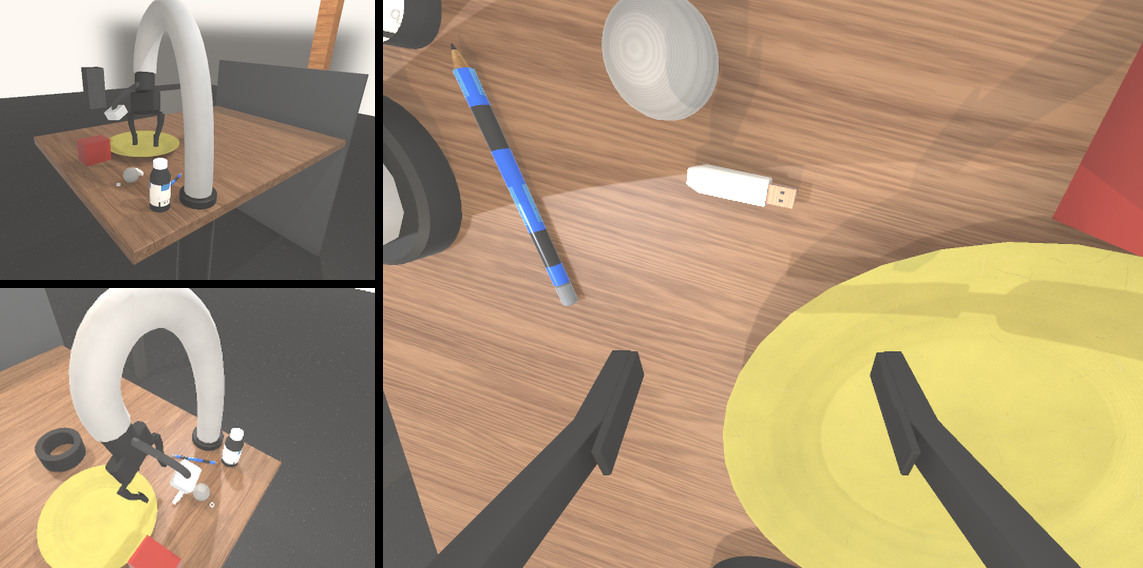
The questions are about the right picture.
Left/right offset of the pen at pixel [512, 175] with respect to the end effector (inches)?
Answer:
left 4.7 inches
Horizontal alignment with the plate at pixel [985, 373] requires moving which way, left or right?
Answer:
right
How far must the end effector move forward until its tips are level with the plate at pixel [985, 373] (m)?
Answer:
roughly 0.029 meters
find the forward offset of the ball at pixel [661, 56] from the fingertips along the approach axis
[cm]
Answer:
roughly 5.0 centimeters
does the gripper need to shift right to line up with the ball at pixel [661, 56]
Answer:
no
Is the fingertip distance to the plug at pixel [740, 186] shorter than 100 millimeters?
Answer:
yes
